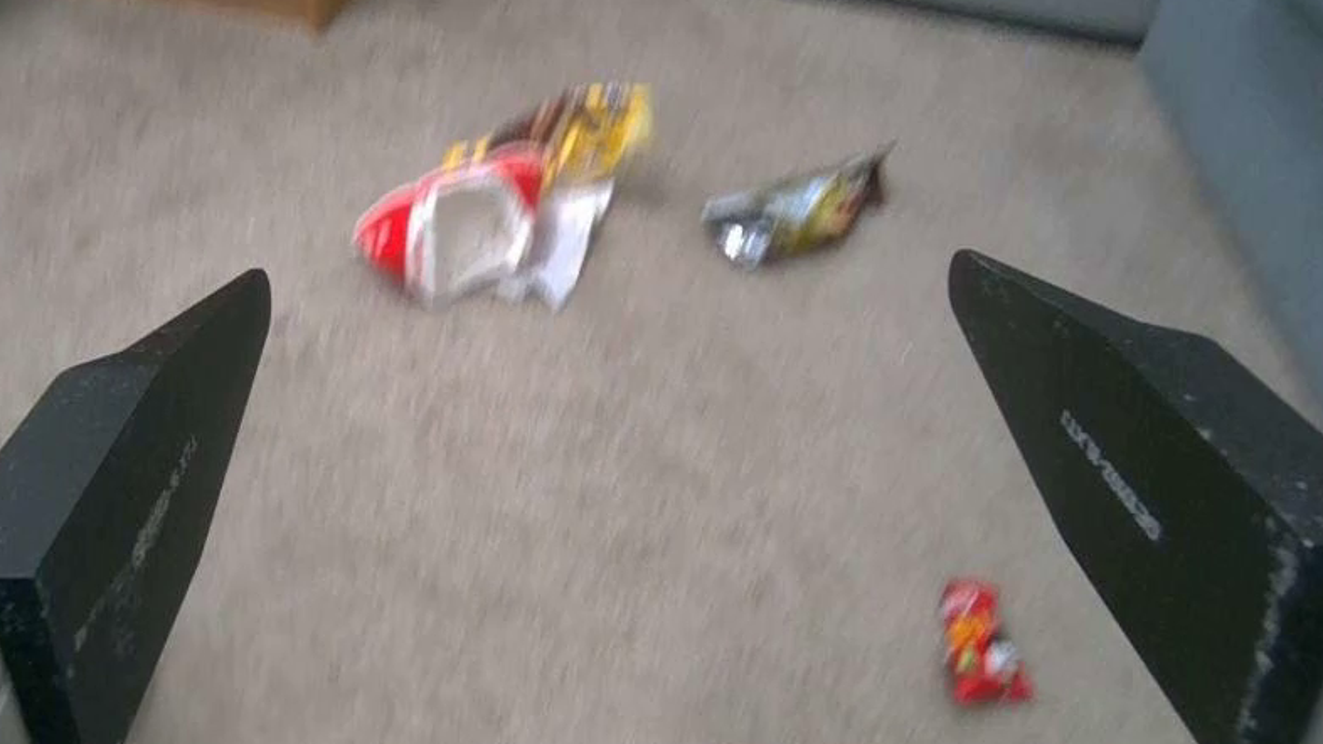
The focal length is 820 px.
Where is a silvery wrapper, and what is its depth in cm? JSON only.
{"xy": [791, 209], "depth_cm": 68.7}
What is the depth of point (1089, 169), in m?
0.771
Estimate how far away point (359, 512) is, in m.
0.487
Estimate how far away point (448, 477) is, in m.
0.508
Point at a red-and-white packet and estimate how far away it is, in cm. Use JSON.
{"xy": [456, 231], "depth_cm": 62.9}
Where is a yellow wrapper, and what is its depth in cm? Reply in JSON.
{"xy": [584, 122], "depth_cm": 69.5}
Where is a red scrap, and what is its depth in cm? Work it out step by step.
Location: (977, 640)
Edges: (944, 646), (1010, 638)
Apparent size = √((1010 - 944)² + (646 - 638)²) = 66 px
Actual size ≈ 3.8 cm
Distance from the camera = focal length × actual size / apparent size = 820 × 3.8 / 66 = 47.2 cm
